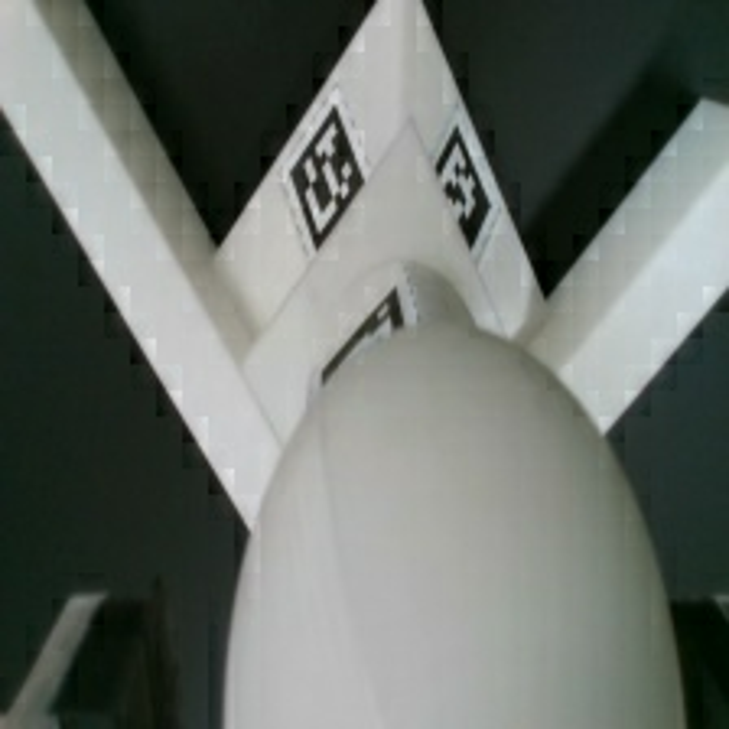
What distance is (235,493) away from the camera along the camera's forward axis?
0.17 metres

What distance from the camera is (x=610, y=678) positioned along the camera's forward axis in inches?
1.98

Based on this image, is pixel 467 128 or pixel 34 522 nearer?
pixel 467 128

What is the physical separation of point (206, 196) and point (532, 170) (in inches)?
4.61

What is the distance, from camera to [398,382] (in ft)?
0.20

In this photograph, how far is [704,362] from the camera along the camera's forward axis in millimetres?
202

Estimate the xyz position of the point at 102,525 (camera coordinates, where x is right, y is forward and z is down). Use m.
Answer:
(-0.110, 0.212, 0.039)

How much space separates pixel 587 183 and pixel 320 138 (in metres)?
0.10

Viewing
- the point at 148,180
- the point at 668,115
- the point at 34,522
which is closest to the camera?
the point at 148,180

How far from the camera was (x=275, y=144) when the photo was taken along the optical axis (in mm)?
182

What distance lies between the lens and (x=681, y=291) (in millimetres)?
163

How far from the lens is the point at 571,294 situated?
0.606 feet

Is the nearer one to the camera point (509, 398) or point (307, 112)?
point (509, 398)

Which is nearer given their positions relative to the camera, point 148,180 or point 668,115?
point 148,180

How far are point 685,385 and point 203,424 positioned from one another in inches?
7.19

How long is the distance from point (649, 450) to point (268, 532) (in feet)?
0.64

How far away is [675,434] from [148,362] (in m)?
0.21

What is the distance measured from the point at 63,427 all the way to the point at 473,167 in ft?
0.55

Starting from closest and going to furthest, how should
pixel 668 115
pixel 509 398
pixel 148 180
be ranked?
pixel 509 398
pixel 148 180
pixel 668 115

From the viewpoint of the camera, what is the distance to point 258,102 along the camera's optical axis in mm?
179

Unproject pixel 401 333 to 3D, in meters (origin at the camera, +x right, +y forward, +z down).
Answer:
(0.004, 0.071, -0.002)

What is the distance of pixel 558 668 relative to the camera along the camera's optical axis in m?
0.05

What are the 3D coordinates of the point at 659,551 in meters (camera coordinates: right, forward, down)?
(0.123, 0.220, 0.046)
